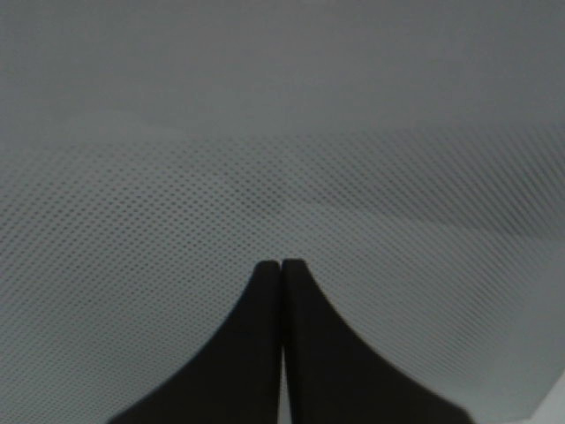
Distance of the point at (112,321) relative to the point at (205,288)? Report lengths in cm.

The distance separating the point at (205,288) and the point at (112,321) is roughly 5.1 centimeters.

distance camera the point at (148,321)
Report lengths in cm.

Seen from the camera, the point at (148,321) lies at a depth of 24.2 centimeters.

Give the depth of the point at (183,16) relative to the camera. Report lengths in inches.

The distance from the camera to the point at (183,16) is 7.3 inches.

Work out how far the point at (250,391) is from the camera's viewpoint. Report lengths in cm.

From the viewpoint of this photo, the point at (250,391) is 6.3 centimeters away.

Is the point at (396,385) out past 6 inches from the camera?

no

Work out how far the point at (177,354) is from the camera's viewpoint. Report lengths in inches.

Looking through the camera, the point at (177,354) is about 10.6 inches away.

